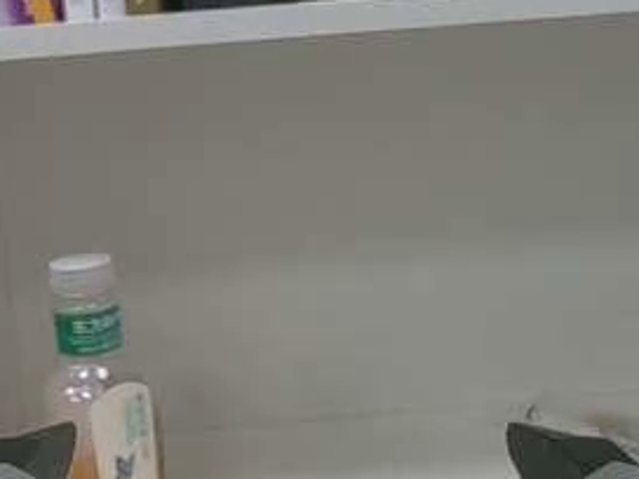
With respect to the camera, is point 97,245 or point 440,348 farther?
point 440,348

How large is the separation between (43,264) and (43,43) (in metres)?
0.301

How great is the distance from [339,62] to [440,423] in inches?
12.30

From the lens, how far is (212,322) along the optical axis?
78.4 cm

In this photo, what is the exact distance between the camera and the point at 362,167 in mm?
771

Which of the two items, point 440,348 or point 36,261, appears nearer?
point 36,261

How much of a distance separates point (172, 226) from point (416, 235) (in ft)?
0.671

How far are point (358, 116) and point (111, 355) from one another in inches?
12.06

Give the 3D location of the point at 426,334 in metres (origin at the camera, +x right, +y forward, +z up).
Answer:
(0.090, 0.806, -0.082)

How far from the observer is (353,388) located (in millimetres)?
809

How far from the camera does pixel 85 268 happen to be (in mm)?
547

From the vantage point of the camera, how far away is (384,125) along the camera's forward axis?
2.511 feet

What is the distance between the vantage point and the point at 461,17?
1.649ft

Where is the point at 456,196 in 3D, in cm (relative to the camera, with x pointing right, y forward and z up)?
(11.3, 78.4, 3.6)

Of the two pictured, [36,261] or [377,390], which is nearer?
[36,261]

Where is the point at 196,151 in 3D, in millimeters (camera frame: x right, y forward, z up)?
(-101, 754, 72)

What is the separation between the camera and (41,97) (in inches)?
28.77

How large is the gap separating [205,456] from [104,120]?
0.284m

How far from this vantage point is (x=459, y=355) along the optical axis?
81.3 centimetres

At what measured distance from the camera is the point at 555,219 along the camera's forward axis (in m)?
0.797

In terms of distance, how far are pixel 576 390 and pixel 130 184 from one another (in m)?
0.426
